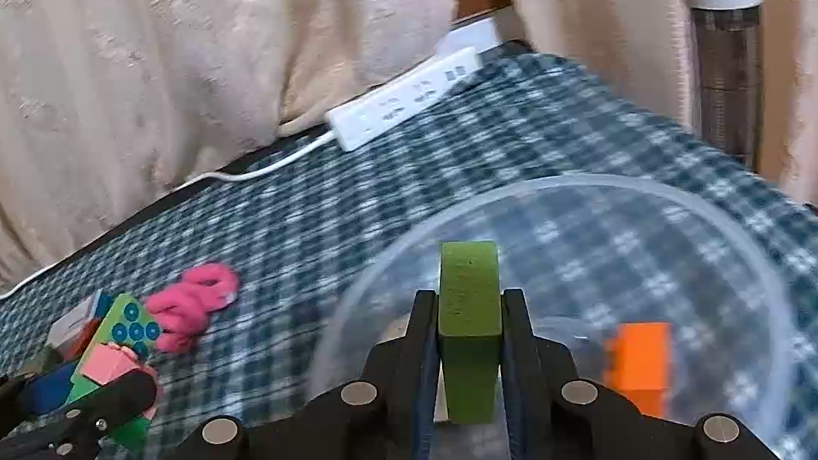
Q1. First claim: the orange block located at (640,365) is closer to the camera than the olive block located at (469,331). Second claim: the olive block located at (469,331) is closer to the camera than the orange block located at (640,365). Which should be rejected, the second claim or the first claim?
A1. the first claim

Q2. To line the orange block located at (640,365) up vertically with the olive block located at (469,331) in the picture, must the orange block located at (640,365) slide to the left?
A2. yes

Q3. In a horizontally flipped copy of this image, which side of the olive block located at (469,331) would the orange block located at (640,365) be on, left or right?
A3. left

